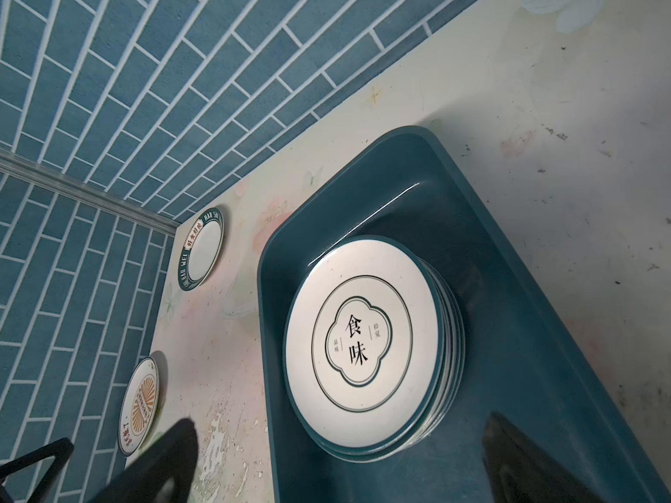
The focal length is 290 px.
Operator: Work out how far pixel <627, 340> is from the camera's viewpoint. Use mm.
Robot: Pixel <627, 340> sits about 194 millimeters away.
Operator: distance from camera to pixel <407, 169> in mm?
Robot: About 321 millimeters.
Operator: Say whether pixel <35, 194> sits closer to the lens than pixel <465, 275> does.
Robot: No.
Operator: I'm trying to figure out how much farther back pixel <100, 335> is than pixel <421, 447>. Any idea in mm?
Robot: Estimated 424 millimeters.
Operator: Tell me how far into the scene pixel <324, 270> sits, measured from the camera. Use mm.
Robot: Close to 321 millimeters.
Operator: Straight-line distance, pixel <35, 194> to pixel <465, 275> in mm?
Robot: Approximately 897 millimeters.
Operator: How long would a straight line from pixel <627, 340> to pixel <100, 335> be in mm?
Robot: My estimate is 900 millimeters.
